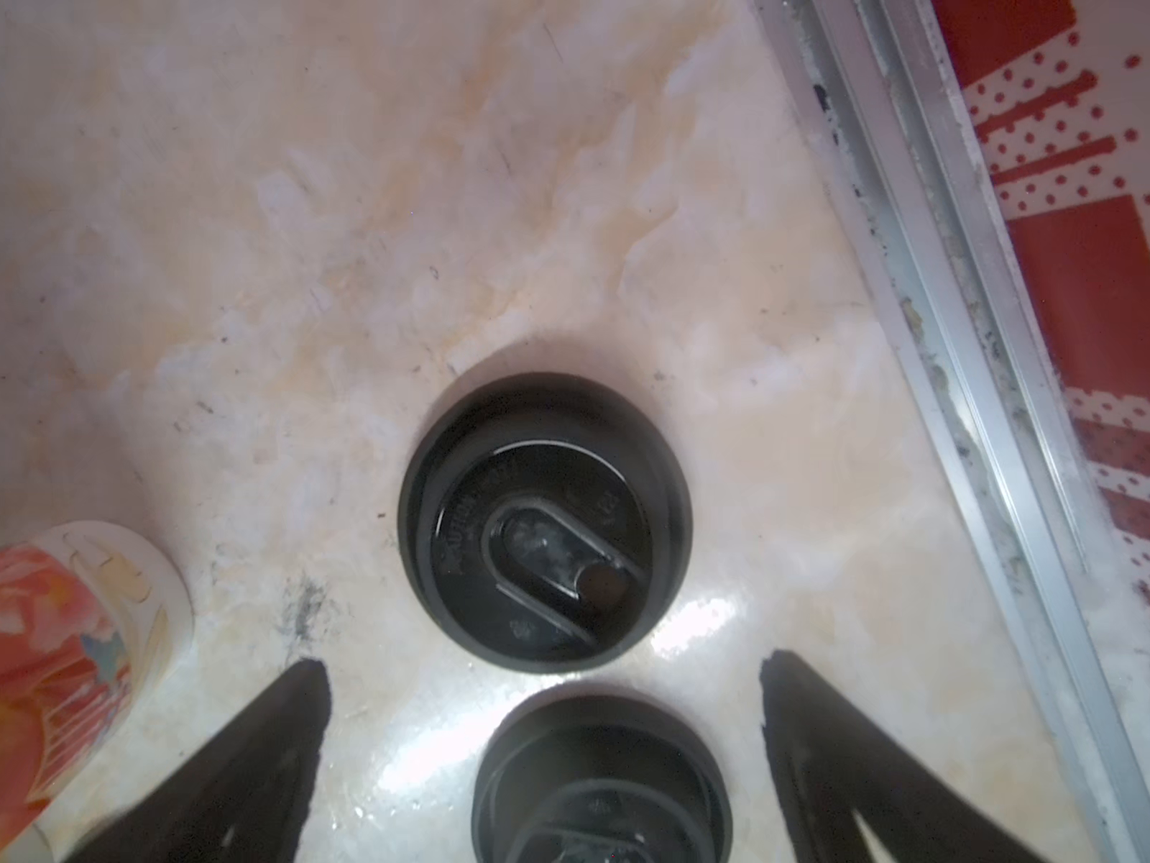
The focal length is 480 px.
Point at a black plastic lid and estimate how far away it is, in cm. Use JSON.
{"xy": [545, 513], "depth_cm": 13.7}
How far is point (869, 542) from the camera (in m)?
0.156
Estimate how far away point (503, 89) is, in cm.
13.5
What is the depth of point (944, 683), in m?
0.164
